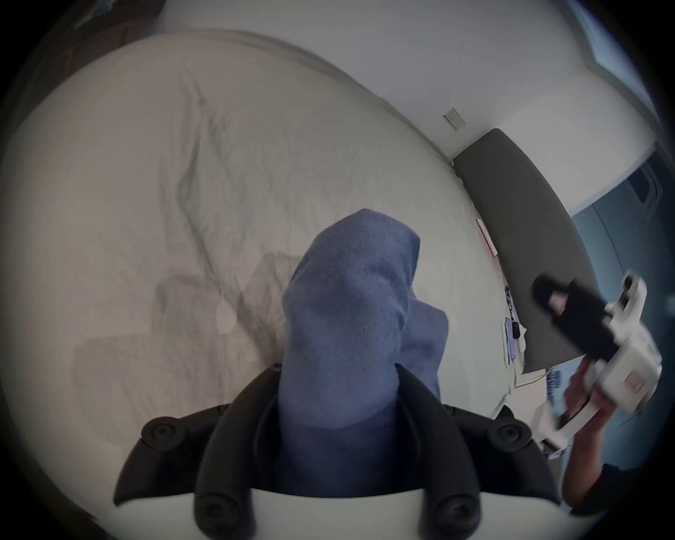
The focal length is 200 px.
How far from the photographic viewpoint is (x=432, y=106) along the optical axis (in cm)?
97.6

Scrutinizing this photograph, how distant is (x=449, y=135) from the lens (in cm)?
117.3

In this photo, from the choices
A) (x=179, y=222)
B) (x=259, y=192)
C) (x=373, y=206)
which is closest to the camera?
(x=179, y=222)

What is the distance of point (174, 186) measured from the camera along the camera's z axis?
19.7cm

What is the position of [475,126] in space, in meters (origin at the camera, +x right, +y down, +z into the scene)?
(1.073, -1.122, 1.040)

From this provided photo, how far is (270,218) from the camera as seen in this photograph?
27.0 cm

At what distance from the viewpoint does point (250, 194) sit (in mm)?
265

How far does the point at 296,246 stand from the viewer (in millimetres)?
276

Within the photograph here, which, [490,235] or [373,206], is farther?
[490,235]

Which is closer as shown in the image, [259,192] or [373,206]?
[259,192]

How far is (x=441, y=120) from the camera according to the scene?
106.4cm

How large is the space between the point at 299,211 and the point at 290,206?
1.5 cm

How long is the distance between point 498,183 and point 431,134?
62.2cm

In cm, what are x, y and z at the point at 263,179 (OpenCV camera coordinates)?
(-12.1, -14.8, 28.9)

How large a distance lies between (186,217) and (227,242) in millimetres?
65

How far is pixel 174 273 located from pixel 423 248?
0.515 metres

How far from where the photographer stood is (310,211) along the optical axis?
0.319 m

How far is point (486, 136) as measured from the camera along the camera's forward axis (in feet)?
3.463

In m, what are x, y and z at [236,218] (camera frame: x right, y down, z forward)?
(-0.135, -0.070, 0.238)

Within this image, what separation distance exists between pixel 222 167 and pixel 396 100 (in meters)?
1.341

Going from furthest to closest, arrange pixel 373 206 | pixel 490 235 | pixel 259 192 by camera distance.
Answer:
pixel 490 235 > pixel 373 206 > pixel 259 192

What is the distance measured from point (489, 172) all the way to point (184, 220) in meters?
1.676
